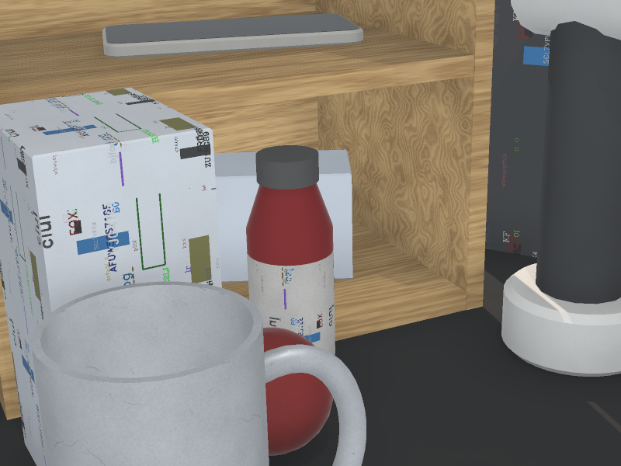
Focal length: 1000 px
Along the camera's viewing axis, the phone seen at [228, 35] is 22 inches out.
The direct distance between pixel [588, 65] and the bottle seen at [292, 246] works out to 6 inches.
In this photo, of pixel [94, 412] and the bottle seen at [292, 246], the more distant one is the bottle seen at [292, 246].
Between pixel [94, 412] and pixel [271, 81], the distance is 9 inches.
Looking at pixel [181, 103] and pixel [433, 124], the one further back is pixel [433, 124].
